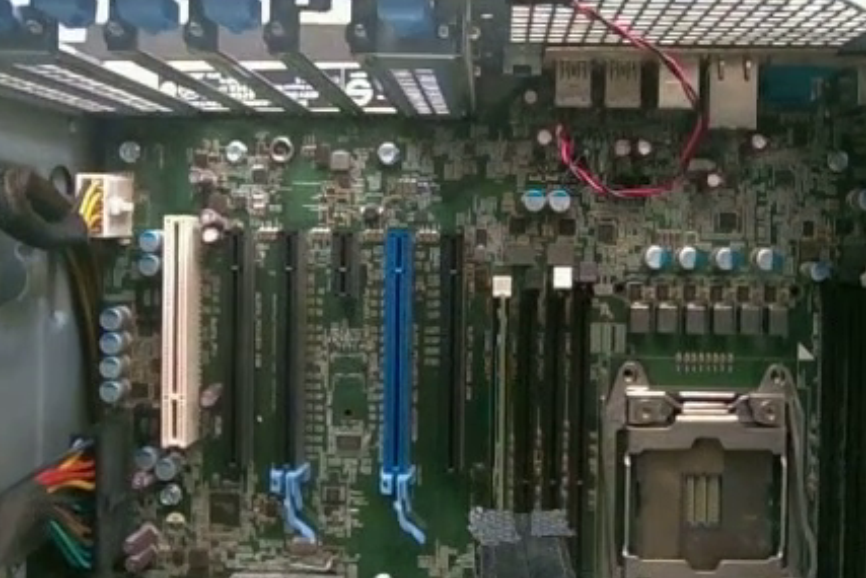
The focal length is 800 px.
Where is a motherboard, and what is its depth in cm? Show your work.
Position in the image: (396, 341)
Edges: (101, 388), (819, 333)
Size in pixels = sqrt((819 - 101)^2 + (388 - 333)^2) = 720 px
Real size ≈ 27.5 cm
Depth = focal length * real size / size in pixels = 800 * 27.5 / 720 = 30.6 cm
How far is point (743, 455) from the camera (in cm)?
30.2
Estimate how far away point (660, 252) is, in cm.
29.7
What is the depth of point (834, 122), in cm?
30.5
